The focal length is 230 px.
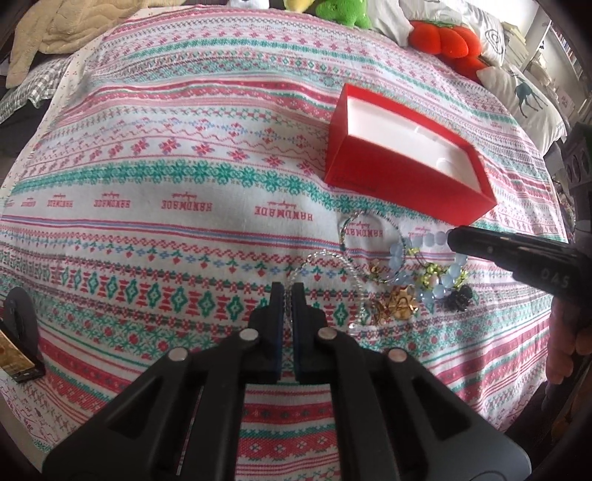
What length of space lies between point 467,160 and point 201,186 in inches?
11.00

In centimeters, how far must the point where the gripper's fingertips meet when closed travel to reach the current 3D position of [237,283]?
3.3

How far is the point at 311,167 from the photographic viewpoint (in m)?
0.188

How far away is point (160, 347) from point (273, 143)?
0.581 feet

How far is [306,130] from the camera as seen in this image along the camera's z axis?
0.207 metres

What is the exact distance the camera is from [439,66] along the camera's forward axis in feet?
1.141

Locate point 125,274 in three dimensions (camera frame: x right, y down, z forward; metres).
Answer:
(-0.109, 0.028, 0.125)

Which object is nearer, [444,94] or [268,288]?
[268,288]

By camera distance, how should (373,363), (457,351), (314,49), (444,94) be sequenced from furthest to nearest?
1. (444,94)
2. (314,49)
3. (457,351)
4. (373,363)

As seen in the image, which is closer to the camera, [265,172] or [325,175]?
[265,172]

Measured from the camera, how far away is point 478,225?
20.8 centimetres

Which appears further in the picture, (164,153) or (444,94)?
(444,94)

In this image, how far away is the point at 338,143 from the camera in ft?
0.529

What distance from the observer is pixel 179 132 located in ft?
0.528

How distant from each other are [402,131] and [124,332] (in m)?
0.288

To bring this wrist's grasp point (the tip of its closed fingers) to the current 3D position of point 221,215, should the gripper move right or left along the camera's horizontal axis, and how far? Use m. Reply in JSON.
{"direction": "left", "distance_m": 0.044}

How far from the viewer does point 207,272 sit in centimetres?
13.8

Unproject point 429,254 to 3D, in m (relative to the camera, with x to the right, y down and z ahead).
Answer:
(0.132, 0.019, 0.179)

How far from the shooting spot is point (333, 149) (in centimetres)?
17.6

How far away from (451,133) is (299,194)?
200 mm

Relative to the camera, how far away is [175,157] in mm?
150

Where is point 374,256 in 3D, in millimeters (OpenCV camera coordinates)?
(70, 18, 170)

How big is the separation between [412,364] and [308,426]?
0.094 meters

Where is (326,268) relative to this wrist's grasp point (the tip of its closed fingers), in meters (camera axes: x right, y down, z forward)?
(0.028, -0.011, 0.023)

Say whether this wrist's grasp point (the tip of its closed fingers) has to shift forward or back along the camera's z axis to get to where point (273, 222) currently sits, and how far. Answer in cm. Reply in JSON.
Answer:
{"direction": "forward", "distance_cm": 2.4}

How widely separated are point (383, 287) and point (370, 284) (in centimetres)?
1.2

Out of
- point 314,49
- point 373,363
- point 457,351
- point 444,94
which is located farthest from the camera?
point 444,94
